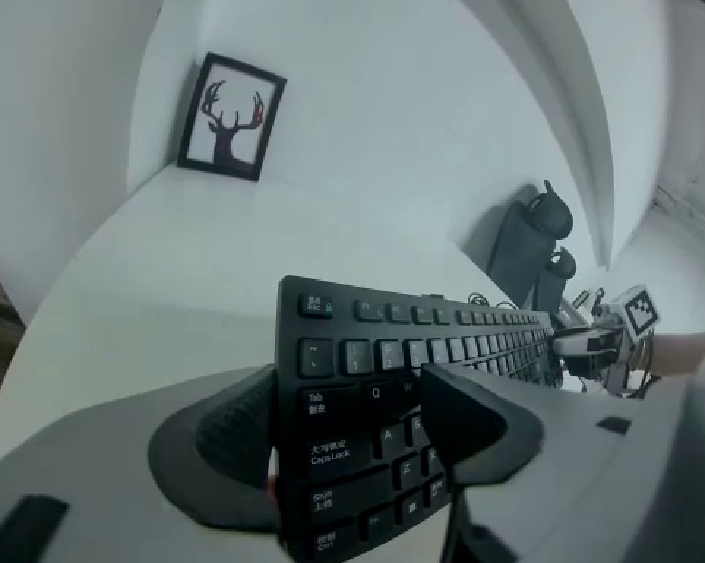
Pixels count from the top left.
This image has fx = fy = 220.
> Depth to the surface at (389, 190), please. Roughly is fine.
The camera's distance to the surface at (389, 190) comes out to 54 centimetres.
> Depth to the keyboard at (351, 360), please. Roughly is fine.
The camera's distance to the keyboard at (351, 360) comes out to 10 centimetres.
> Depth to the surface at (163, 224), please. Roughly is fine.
The camera's distance to the surface at (163, 224) comes out to 19 centimetres.
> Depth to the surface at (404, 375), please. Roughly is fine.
The camera's distance to the surface at (404, 375) comes out to 11 centimetres.
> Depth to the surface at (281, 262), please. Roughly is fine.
The camera's distance to the surface at (281, 262) comes out to 25 centimetres.
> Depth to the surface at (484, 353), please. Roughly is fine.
The camera's distance to the surface at (484, 353) comes out to 14 centimetres.
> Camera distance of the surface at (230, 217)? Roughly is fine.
The estimated depth of the surface at (230, 217) from the camera is 26 centimetres.
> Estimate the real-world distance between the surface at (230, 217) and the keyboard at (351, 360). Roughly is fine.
A straight line from the surface at (230, 217) to the keyboard at (351, 360) would be 26 centimetres long.
